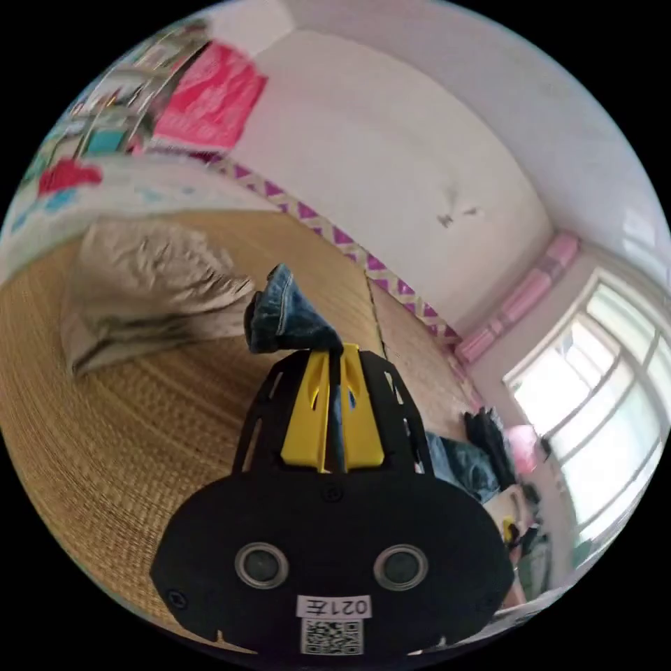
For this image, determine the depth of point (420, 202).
~2.01 meters.

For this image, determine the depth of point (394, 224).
~2.21 meters.

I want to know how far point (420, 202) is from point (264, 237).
~2.09 meters.

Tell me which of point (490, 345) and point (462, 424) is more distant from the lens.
Point (490, 345).

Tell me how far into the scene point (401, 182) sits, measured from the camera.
~1.90 meters.

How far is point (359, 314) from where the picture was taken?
~1.18 meters.

